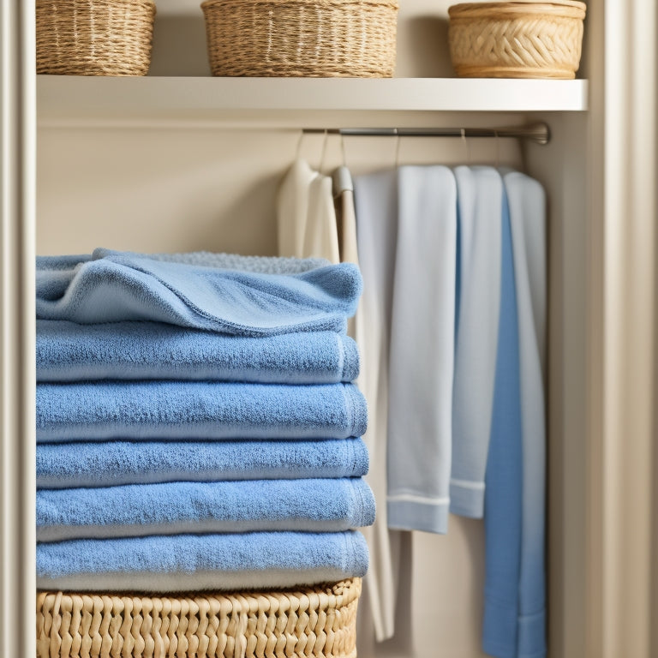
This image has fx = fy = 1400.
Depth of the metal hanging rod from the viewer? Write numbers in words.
two hundred seven centimetres

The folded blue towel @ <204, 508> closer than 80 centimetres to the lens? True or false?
false

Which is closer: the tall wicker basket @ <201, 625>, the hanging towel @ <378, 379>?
the tall wicker basket

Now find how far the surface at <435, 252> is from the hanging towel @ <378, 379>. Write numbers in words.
twenty centimetres

